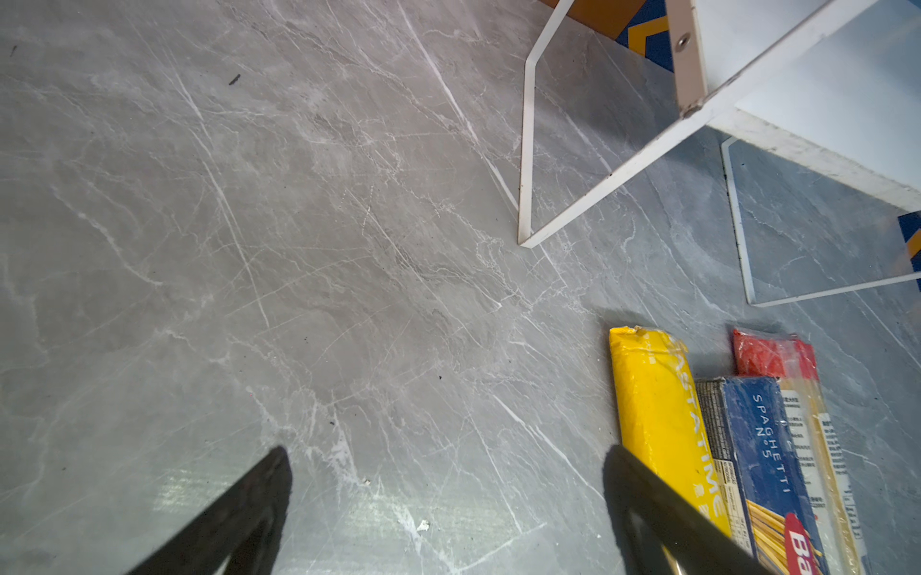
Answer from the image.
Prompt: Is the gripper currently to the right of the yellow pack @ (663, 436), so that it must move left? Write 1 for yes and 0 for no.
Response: 0

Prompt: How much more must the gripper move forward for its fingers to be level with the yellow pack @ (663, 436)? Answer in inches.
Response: 4

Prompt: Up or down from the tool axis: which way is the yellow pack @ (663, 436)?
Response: down

